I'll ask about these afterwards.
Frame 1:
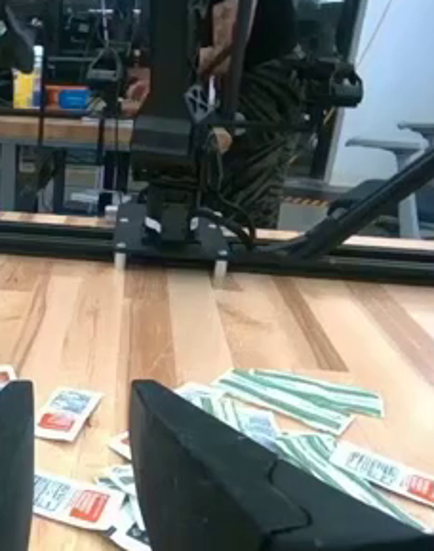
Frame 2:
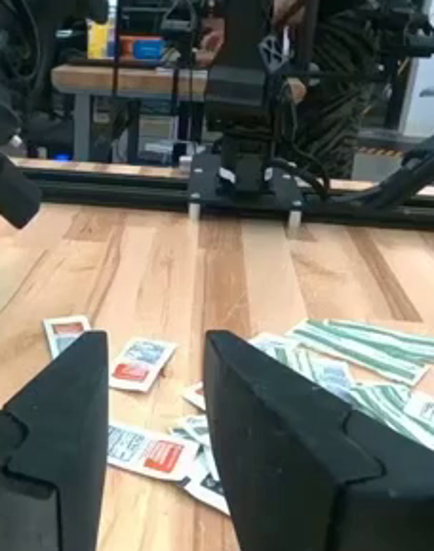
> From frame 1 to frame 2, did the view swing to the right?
no
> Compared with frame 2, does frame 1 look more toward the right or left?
right
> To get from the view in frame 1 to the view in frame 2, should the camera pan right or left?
left
